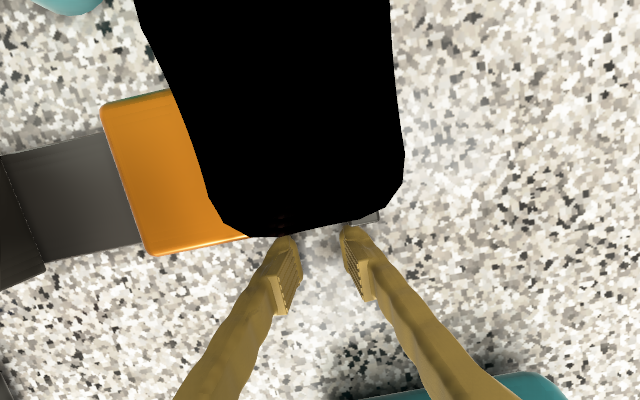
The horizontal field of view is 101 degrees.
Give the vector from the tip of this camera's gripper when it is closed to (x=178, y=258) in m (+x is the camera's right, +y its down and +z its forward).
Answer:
(-0.096, 0.005, 0.006)

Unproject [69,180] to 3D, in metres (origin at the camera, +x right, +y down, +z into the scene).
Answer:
(-0.149, -0.012, 0.159)

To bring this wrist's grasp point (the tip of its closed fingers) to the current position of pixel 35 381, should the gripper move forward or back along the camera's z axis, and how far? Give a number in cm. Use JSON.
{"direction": "forward", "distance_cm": 2.5}

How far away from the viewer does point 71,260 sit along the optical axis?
0.181 metres

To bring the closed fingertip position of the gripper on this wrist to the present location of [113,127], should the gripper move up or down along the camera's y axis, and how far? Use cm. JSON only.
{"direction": "up", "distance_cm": 6.1}

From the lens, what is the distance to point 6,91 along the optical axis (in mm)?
162

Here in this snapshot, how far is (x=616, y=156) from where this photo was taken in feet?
0.538

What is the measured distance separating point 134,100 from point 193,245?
57 mm

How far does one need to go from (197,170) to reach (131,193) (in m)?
0.027

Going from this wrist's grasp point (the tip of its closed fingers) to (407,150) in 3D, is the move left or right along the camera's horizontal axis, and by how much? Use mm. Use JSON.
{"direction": "right", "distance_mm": 54}

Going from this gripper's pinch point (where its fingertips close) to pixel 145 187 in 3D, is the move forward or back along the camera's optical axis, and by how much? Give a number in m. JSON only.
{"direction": "back", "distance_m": 0.073}

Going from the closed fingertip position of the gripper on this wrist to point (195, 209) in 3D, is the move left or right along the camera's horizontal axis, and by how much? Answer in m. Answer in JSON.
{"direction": "left", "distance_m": 0.048}

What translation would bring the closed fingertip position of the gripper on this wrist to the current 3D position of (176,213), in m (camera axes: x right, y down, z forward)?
(-0.055, -0.029, -0.072)

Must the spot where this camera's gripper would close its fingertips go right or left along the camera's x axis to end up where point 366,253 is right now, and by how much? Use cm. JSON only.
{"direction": "right", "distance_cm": 2.3}

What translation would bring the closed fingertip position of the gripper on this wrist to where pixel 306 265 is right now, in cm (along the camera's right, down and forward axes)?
(-1.0, 0.9, 0.6)

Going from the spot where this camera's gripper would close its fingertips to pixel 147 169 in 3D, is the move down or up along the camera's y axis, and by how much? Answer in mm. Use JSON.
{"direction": "up", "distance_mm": 46}

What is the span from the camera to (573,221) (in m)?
0.171

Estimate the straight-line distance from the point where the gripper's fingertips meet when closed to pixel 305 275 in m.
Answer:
0.021

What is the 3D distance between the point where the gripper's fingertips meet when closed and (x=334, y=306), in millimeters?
41

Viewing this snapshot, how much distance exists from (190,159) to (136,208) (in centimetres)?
2.9
